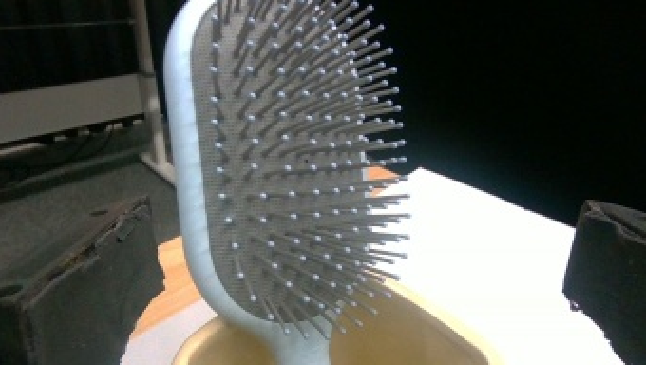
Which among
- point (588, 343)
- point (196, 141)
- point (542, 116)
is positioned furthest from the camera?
point (542, 116)

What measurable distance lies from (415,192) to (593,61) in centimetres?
36.2

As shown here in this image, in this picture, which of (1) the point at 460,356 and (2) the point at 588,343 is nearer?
(1) the point at 460,356

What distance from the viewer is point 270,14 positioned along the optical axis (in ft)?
0.401

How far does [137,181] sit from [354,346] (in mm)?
1672

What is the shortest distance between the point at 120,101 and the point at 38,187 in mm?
460

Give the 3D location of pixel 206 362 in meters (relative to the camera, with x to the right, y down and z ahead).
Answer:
(-0.038, 0.058, 0.131)

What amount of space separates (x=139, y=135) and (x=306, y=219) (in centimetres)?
211.8

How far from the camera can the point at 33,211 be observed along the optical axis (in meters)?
1.444

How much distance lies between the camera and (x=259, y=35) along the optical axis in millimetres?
119

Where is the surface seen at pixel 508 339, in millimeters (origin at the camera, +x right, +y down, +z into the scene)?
(125, 106, 274)

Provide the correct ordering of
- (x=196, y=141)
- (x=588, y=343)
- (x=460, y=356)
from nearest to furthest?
(x=196, y=141), (x=460, y=356), (x=588, y=343)

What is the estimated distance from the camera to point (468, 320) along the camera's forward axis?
0.941 feet

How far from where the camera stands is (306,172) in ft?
0.413

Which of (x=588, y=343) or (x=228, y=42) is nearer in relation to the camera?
(x=228, y=42)

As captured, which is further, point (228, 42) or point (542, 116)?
point (542, 116)

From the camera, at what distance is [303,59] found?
12.4 cm

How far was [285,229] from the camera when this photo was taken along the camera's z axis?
0.124 meters

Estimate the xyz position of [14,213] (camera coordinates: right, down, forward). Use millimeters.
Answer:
(-1082, 110, 1430)

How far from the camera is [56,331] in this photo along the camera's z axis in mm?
58

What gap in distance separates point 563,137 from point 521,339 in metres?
0.460

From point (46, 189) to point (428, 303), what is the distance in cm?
180.4

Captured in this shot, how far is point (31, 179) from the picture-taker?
1620 millimetres
